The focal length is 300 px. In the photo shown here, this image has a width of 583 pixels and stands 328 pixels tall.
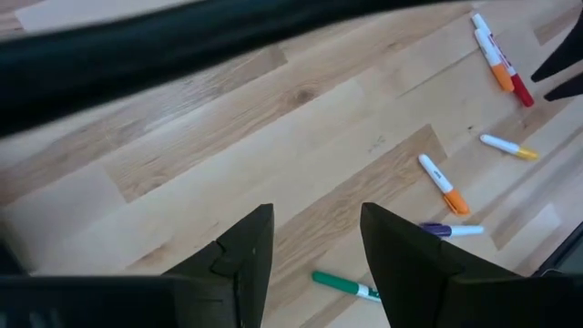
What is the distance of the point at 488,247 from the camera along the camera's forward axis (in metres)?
0.344

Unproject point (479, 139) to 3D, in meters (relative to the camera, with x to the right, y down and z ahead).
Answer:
(0.224, -0.032, 0.353)

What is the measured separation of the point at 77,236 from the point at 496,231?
1.410 ft

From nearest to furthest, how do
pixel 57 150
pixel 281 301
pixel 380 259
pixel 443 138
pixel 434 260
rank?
pixel 434 260 → pixel 380 259 → pixel 57 150 → pixel 281 301 → pixel 443 138

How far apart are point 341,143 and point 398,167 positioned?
7.1 cm

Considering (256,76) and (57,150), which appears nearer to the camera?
(57,150)

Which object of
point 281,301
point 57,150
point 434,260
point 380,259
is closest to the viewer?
point 434,260

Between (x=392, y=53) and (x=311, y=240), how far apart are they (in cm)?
22.2

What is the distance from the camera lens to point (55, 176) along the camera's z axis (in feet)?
0.746

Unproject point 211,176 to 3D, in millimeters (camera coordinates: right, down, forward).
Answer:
(-72, 8, 262)

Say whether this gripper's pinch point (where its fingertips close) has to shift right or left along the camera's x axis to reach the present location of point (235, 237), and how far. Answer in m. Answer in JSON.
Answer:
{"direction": "left", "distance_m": 0.025}

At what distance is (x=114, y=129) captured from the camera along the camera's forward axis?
0.794 feet

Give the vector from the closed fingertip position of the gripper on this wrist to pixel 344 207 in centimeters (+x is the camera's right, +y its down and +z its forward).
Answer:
(4.1, 2.1, 18.6)

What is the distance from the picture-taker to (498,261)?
0.346m

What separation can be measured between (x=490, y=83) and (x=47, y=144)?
0.467 metres

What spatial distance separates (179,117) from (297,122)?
0.354ft

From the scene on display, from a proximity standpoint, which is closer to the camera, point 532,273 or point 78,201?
point 78,201

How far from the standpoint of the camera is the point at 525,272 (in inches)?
14.03

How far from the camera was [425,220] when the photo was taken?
32.2 centimetres

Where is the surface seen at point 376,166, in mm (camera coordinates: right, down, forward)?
(87, -1, 310)

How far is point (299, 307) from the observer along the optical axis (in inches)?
10.81

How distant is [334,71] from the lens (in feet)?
1.000

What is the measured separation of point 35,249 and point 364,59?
33.8 cm

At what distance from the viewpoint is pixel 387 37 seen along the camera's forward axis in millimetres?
327

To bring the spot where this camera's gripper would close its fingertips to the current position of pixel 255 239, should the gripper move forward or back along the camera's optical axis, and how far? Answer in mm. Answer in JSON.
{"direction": "back", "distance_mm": 34}

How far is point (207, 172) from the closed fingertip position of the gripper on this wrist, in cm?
17.5

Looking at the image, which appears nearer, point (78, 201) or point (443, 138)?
point (78, 201)
